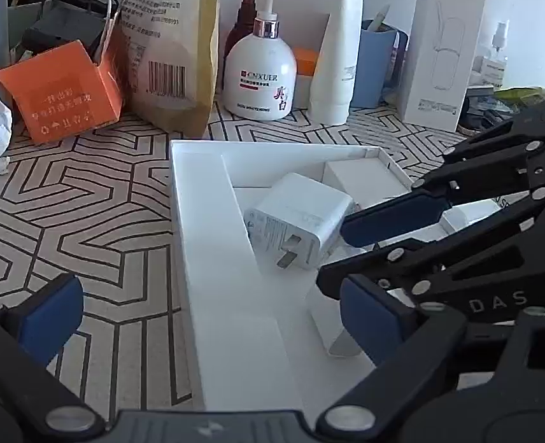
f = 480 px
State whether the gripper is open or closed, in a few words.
The gripper is open.

Is the camera more than 0.6 m away from the adapter at [298, 225]? Return JSON.
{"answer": false}

Estimate how far from the lens the patterned table at [11, 222] is. I need it in meters. A rough figure will do. Return JSON.
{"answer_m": 0.29}

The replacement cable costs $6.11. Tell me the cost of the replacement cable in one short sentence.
The replacement cable costs $6.11.

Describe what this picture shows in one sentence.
A black robotic gripper is over a tray holding white power adapters on a patterned tabletop, with bottles and packages behind it.

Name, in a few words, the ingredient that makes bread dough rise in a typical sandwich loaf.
Yeast

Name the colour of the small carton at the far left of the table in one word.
Orange

